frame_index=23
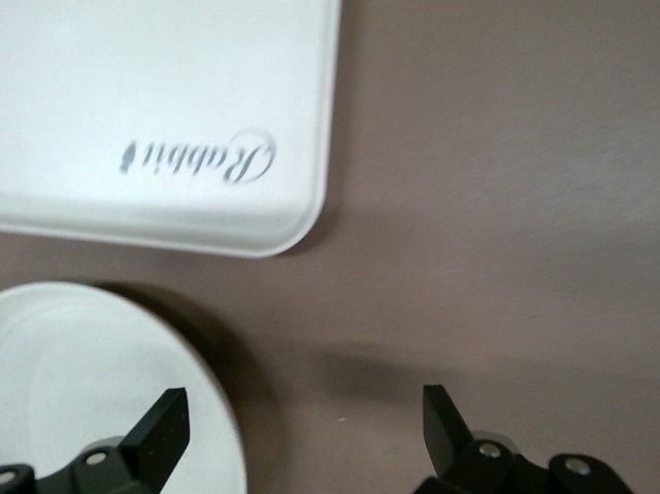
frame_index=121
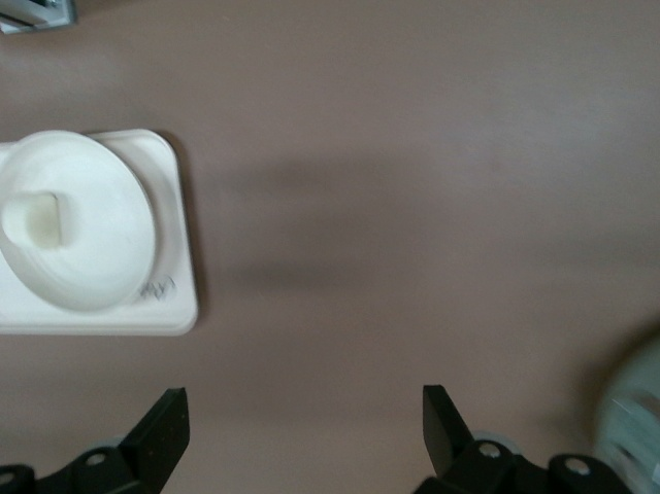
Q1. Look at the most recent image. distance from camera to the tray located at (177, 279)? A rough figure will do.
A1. Depth: 44 cm.

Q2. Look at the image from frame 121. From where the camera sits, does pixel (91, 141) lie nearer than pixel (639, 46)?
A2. No

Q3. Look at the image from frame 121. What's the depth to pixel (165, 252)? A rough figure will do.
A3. Estimated at 44 cm.

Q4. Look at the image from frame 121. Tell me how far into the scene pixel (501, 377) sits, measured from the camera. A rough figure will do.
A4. 40 cm from the camera.

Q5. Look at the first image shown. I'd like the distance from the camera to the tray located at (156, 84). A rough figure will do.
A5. It's roughly 21 cm from the lens.

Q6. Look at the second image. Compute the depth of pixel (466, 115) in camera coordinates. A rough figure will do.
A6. About 35 cm from the camera.

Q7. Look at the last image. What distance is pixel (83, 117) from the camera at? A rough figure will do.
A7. 42 cm or so.

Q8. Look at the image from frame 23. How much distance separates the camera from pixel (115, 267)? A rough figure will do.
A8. I'd estimate 23 cm.

